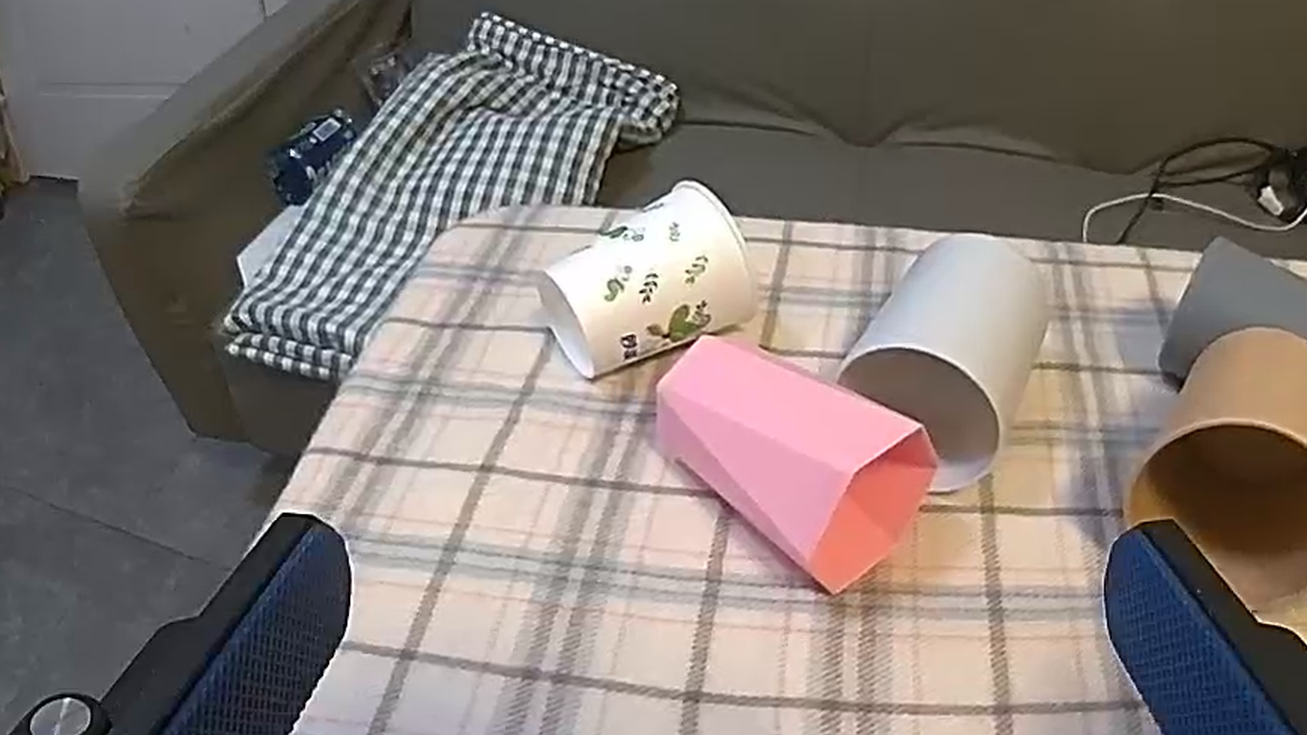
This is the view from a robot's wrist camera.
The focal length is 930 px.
Query: If a tape measure were stretched from the pink angular cup near <812, 465> to the brown cup near <1247, 465>, which way would it unroll in the image, right or left?
Result: Right
Query: A pointer held at the brown cup near <1247, 465> should indicate the white cup near <662, 281>. Which way in the image does it aim horizontally, left or right?
Result: Left
